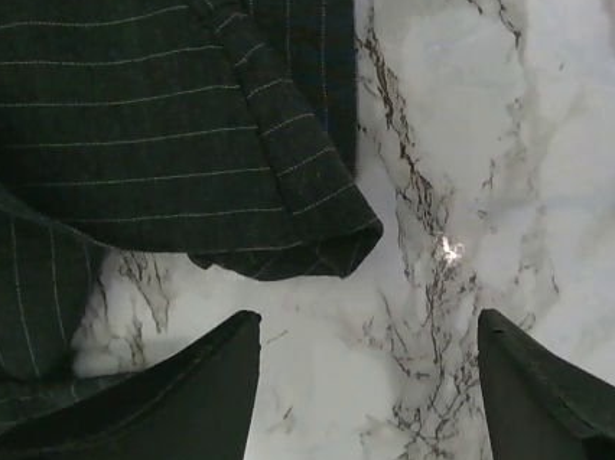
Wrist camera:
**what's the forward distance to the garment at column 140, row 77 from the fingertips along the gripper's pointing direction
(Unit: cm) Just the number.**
6.7

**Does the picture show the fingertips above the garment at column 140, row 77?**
no

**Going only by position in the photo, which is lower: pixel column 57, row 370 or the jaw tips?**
pixel column 57, row 370

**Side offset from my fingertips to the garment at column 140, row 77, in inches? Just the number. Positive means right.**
-2.7

